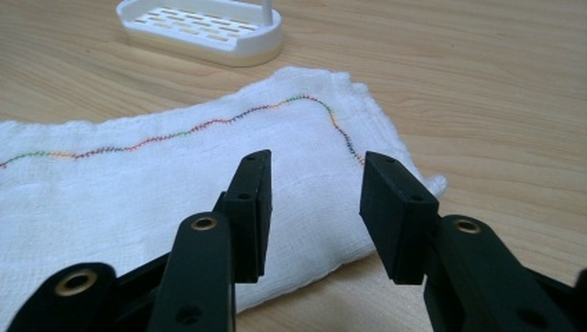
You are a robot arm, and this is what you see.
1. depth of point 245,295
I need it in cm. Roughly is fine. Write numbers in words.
twelve centimetres
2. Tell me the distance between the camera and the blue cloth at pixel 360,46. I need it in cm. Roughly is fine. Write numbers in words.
no blue cloth in this image
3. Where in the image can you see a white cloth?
172,180
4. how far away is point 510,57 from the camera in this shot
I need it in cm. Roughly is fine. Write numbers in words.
twenty-five centimetres
